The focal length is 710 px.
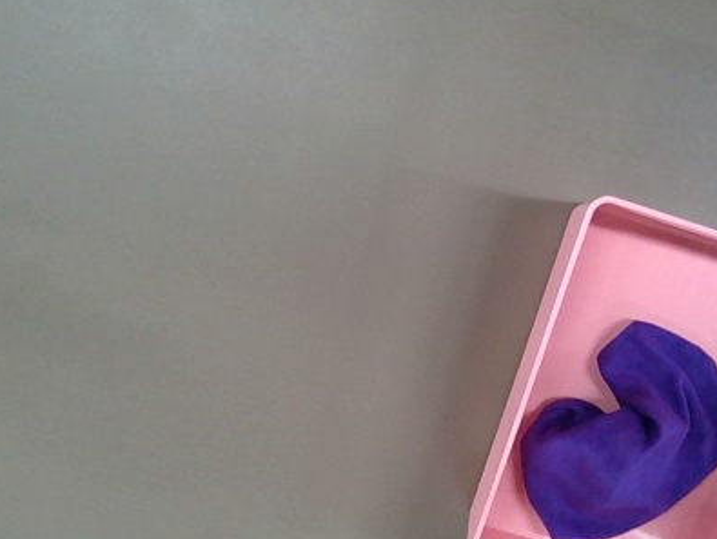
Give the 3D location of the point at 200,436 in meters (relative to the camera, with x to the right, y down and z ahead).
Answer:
(-0.141, 0.151, 0.637)

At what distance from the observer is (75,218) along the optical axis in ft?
2.035

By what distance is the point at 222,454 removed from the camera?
637 millimetres

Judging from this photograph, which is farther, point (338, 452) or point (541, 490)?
point (338, 452)

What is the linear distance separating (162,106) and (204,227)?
10.2cm

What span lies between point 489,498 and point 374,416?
13.8 centimetres

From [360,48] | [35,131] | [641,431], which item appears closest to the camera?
[641,431]

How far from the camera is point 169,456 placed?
0.644 metres

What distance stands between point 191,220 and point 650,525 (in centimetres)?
48.7

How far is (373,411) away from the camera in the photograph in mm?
615

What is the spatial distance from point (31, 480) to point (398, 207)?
0.421m

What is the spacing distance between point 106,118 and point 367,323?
0.888ft

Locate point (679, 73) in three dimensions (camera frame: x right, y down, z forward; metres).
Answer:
(0.254, -0.155, 0.544)

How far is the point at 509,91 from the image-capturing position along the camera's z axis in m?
0.563

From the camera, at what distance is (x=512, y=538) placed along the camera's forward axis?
2.003ft

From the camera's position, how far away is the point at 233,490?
64.1 centimetres

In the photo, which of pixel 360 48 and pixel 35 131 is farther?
pixel 35 131

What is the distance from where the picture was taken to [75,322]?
0.634 meters

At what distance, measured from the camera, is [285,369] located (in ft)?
2.027

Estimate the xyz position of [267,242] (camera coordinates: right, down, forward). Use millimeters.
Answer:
(-75, -22, 603)

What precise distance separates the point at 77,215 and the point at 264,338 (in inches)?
7.33

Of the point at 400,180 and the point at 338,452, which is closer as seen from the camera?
the point at 400,180

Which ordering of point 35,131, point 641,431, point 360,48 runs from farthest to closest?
1. point 35,131
2. point 360,48
3. point 641,431
